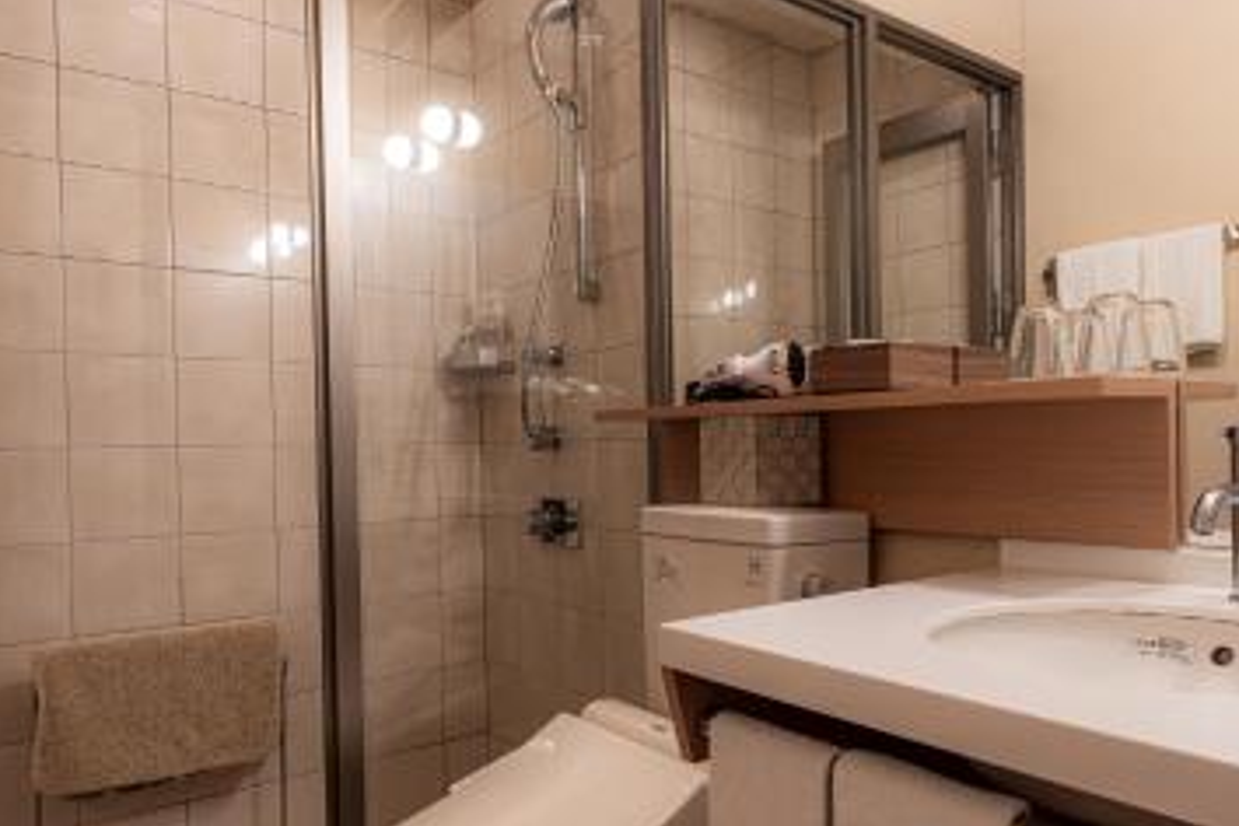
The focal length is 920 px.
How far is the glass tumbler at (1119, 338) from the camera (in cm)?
132.8
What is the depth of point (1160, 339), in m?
1.287
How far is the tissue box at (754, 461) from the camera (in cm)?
154.1
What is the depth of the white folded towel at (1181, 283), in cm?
128.9
